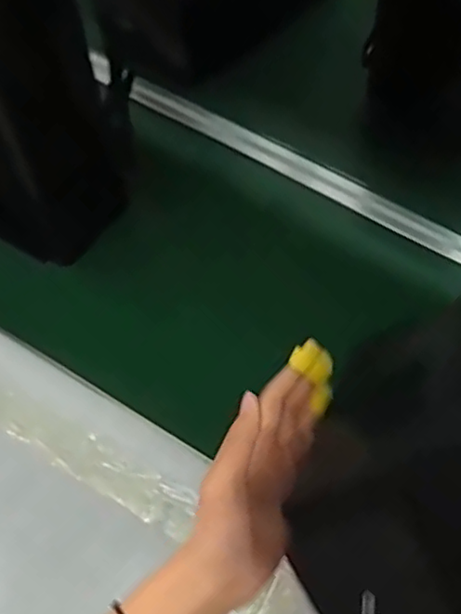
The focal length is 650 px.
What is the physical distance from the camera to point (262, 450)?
39.5 cm

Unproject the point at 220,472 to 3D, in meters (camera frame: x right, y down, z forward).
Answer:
(-0.005, 0.094, 0.356)

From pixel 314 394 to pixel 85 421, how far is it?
1.109ft

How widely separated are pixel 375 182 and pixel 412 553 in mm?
790

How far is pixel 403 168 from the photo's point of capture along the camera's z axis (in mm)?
1019

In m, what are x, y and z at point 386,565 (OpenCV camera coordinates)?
(0.086, 0.143, 0.330)

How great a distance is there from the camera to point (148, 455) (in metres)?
0.684

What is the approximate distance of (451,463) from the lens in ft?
1.110

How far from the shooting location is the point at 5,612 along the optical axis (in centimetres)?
62.2

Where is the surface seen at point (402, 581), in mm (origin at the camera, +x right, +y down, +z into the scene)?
(95, 152, 328)

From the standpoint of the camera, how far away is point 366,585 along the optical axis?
0.331 meters

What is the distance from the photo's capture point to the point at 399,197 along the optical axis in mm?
1038

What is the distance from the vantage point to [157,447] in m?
0.686

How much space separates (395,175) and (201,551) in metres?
0.798

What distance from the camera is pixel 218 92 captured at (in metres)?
1.122

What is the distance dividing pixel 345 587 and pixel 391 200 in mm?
801

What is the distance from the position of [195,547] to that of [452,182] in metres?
0.811
